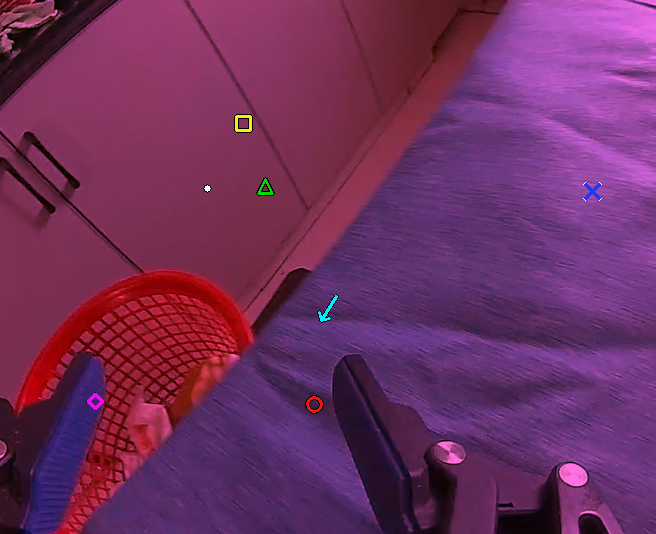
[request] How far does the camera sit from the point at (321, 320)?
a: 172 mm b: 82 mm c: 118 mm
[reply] a: 172 mm
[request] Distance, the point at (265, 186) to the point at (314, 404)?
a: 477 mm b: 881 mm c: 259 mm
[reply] b: 881 mm
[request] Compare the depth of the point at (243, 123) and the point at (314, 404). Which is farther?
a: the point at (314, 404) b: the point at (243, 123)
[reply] b: the point at (243, 123)
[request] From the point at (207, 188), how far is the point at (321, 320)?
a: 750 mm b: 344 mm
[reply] a: 750 mm
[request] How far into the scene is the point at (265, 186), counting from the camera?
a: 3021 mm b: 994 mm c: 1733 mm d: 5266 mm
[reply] b: 994 mm
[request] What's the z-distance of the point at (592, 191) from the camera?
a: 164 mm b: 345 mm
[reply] a: 164 mm
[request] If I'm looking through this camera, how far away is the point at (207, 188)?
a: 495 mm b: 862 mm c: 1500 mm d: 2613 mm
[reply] b: 862 mm
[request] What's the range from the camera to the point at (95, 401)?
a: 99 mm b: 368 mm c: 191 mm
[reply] a: 99 mm
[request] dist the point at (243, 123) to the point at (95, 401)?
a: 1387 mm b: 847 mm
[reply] b: 847 mm
